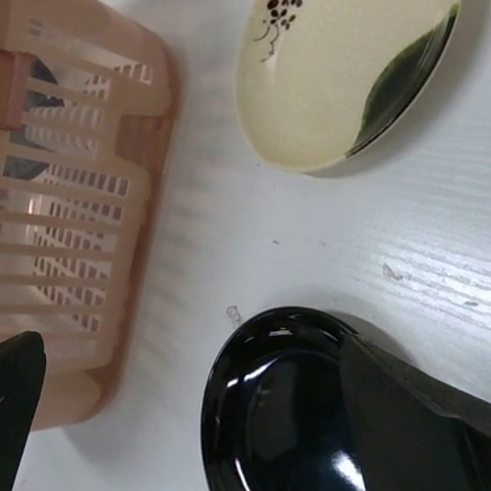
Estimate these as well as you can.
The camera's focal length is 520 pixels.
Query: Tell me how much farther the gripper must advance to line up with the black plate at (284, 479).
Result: Roughly 1.8 cm.
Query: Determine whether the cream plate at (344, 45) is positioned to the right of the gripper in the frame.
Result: Yes.
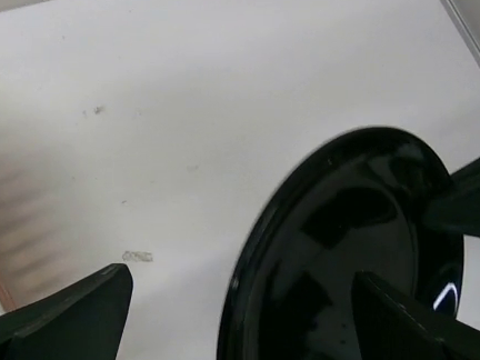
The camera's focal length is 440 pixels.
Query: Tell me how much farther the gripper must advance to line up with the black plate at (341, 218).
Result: Roughly 3.4 cm.
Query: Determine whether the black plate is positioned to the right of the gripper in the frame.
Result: Yes.
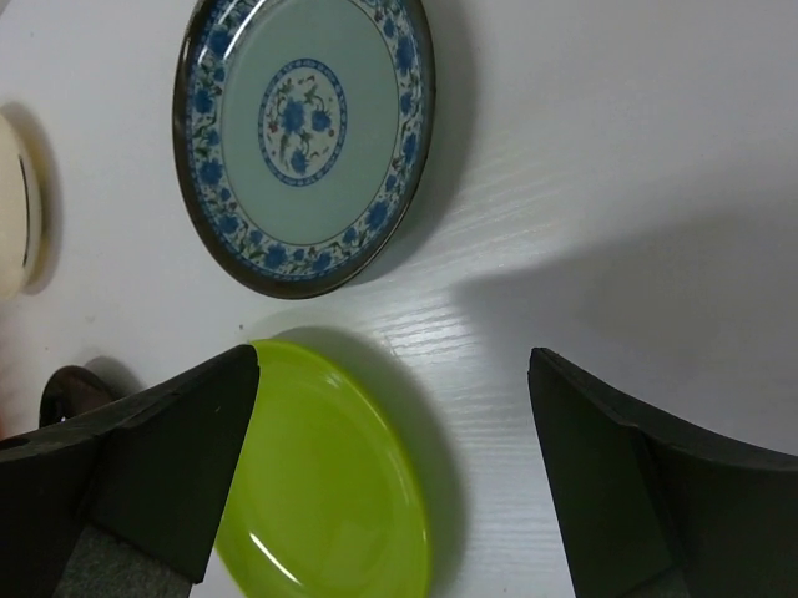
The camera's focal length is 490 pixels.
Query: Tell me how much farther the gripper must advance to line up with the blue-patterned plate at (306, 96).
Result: Roughly 11.9 cm.
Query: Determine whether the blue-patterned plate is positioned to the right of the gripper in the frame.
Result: No.
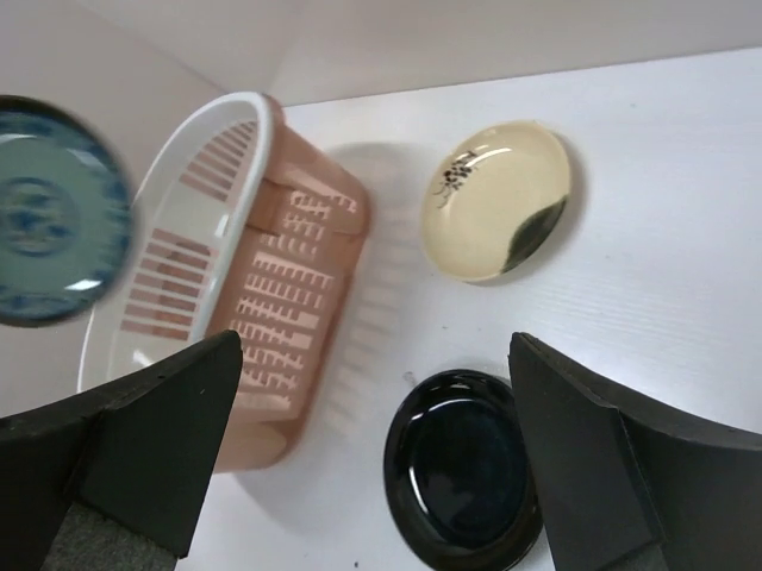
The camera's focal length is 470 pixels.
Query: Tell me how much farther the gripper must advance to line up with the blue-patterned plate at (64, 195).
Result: Roughly 15.7 cm.
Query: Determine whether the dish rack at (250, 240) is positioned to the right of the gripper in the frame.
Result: No.
